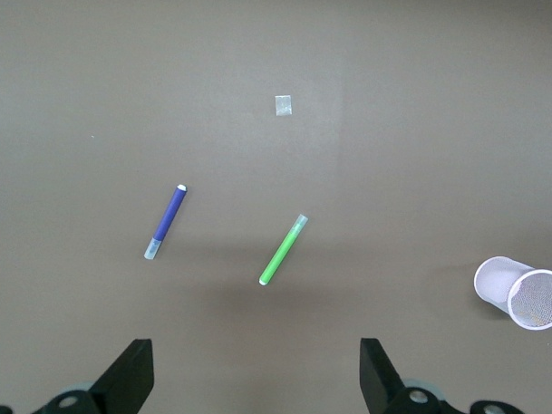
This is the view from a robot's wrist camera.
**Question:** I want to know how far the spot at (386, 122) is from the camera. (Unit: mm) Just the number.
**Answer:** 555

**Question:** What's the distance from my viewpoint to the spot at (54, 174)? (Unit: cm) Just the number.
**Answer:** 56

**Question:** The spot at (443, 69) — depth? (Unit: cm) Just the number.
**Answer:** 55

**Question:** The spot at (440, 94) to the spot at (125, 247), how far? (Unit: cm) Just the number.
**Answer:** 56

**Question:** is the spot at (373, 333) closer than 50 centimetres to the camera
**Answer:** Nope.

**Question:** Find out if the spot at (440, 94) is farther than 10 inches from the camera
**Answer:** Yep.

